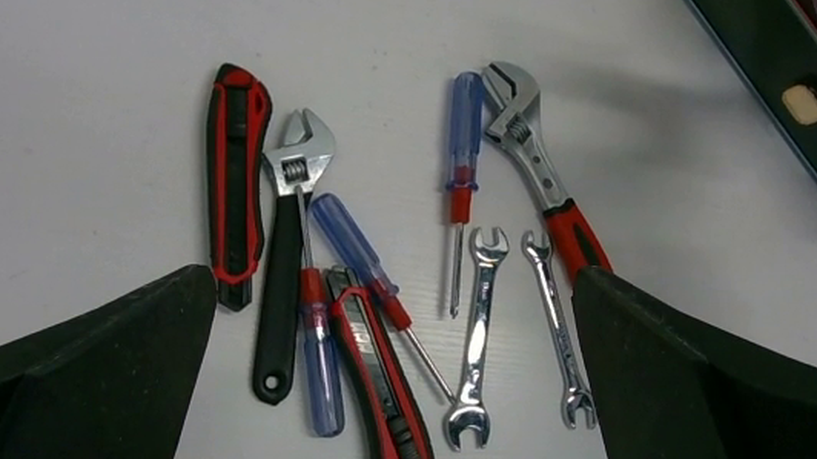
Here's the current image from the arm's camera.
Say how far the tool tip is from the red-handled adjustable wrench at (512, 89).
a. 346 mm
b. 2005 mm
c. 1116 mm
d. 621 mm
a. 346 mm
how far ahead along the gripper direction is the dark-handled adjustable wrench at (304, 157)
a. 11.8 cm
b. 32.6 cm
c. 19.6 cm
c. 19.6 cm
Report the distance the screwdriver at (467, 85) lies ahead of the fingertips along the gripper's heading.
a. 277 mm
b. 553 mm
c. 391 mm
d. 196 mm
a. 277 mm
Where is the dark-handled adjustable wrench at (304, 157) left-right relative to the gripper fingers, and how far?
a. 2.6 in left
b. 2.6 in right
a. 2.6 in left
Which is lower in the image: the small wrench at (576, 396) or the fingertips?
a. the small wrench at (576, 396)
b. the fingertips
a. the small wrench at (576, 396)
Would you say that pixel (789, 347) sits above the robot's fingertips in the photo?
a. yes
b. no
b. no
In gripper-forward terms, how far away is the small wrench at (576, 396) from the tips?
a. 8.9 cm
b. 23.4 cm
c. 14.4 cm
a. 8.9 cm
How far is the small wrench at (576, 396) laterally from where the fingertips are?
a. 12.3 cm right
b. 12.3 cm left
a. 12.3 cm right
